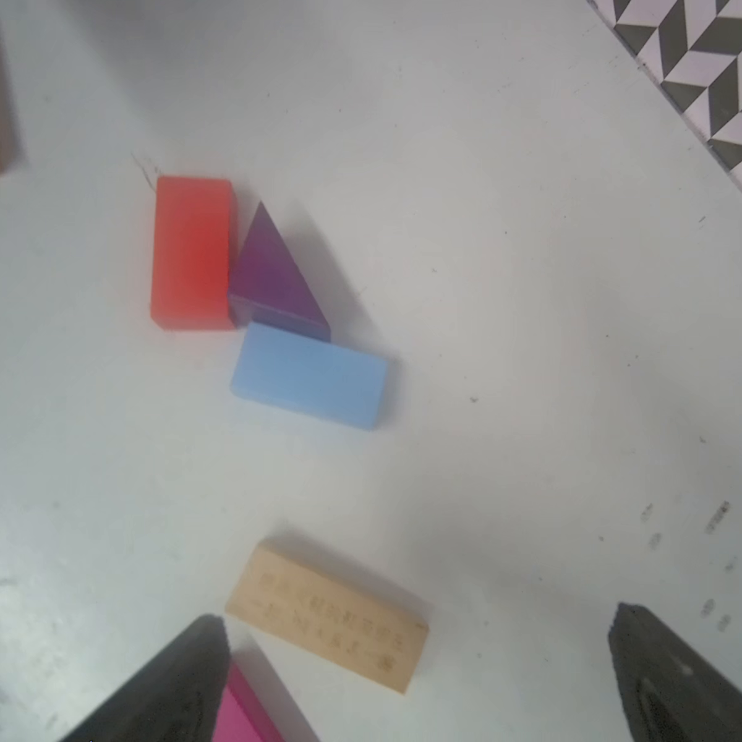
1. What is the position of the purple triangle in cm, measured from the camera along the axes x right, y down, z forward?
(-3.8, -3.0, 16.2)
